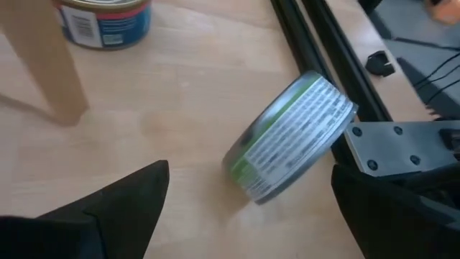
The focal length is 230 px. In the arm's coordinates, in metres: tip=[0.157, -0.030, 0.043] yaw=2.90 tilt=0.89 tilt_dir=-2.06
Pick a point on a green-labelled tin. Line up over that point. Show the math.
Green-labelled tin: pixel (292, 137)
Where the gripper would land: (248, 173)
Error right in the picture: about 0.015 m
Error up in the picture: about 0.013 m
Picture right, in the arm's axes = (cos(yaw), sin(yaw)) = (cos(2.90), sin(2.90)) = (-0.971, 0.239)
Picture up, in the arm's axes = (-sin(yaw), cos(yaw)) = (-0.239, -0.971)
Move = error right * picture right + error up * picture up = 0.015 * (-0.971, 0.239) + 0.013 * (-0.239, -0.971) = (-0.018, -0.009) m
Goal = tip + move = (0.157, -0.030) + (-0.018, -0.009) = (0.139, -0.039) m
Distance to move = sqrt((-0.018)^2 + (-0.009)^2) = 0.02012 m
Already lined up (within 0.02 m)? 0.02012 >= 0.02, so no
